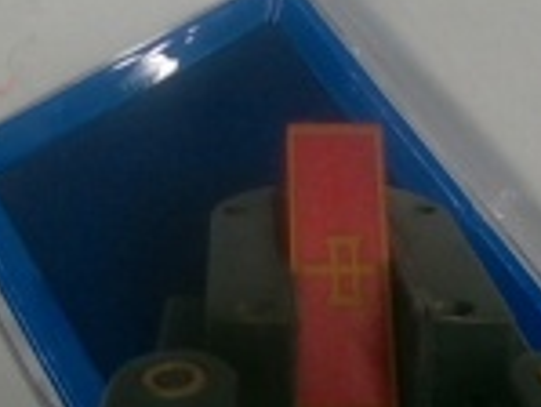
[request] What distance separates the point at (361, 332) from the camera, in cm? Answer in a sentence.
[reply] The distance from the camera to the point at (361, 332) is 8.6 cm.
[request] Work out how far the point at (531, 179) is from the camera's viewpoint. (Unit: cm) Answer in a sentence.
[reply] The camera is separated from the point at (531, 179) by 16.9 cm.
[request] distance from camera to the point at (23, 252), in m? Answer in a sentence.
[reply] The z-distance from the camera to the point at (23, 252) is 0.144 m.
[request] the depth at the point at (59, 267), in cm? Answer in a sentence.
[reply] In this image, the depth of the point at (59, 267) is roughly 14.3 cm.
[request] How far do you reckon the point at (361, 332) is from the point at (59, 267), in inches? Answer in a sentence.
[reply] The distance separating the point at (361, 332) and the point at (59, 267) is roughly 2.9 in.
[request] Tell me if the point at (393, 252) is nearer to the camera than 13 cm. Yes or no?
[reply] yes
